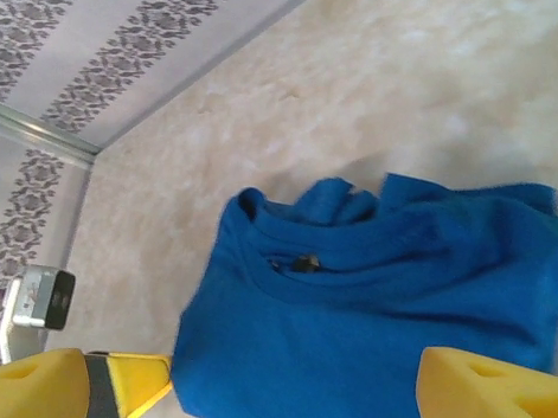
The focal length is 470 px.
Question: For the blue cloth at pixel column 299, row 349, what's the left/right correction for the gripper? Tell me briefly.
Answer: 28 mm to the right or so.

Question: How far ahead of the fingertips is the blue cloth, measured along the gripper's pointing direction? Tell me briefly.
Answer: 132 mm along the approach axis.

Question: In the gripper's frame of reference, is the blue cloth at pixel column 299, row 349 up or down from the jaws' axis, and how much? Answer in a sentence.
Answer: Move 123 mm down.

